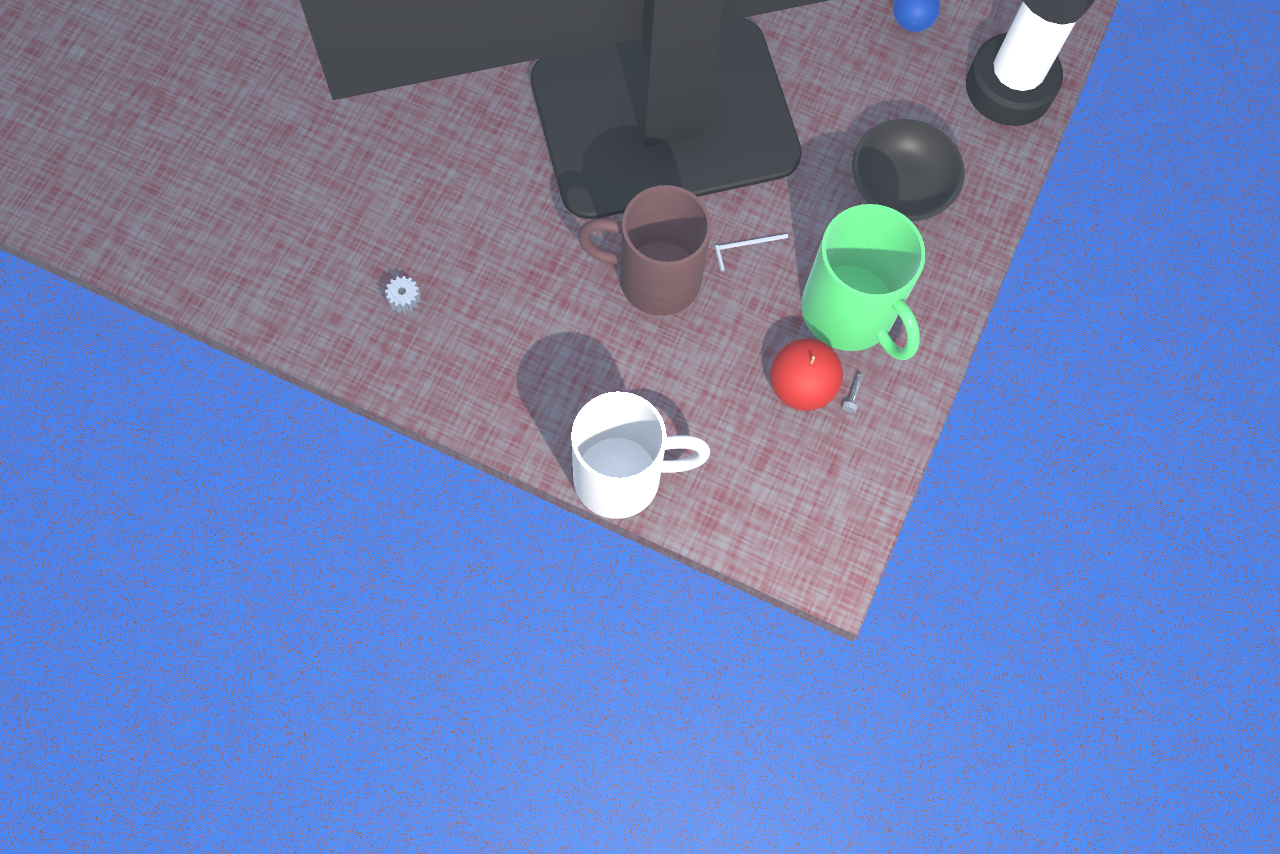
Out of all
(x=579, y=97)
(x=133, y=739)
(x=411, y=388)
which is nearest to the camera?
(x=411, y=388)

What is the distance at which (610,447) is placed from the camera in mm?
1110

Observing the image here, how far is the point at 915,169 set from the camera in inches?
47.39

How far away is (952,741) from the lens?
179.5 cm

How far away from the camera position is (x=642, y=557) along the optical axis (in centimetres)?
186.1

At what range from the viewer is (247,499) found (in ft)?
6.132

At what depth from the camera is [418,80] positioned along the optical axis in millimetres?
1059

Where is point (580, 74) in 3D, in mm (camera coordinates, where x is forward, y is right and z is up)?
(1217, -54, 320)

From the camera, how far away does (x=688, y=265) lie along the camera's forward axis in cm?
107.1

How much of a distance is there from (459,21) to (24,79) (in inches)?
18.34

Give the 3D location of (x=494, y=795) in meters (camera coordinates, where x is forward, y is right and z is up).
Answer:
(1.752, -0.190, -0.481)

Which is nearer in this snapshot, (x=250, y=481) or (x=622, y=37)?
(x=622, y=37)

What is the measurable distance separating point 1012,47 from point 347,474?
1.105 m

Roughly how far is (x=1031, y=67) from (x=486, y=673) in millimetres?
1058

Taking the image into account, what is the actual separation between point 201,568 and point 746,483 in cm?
101.2

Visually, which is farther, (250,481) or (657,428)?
(250,481)

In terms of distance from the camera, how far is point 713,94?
1215 millimetres
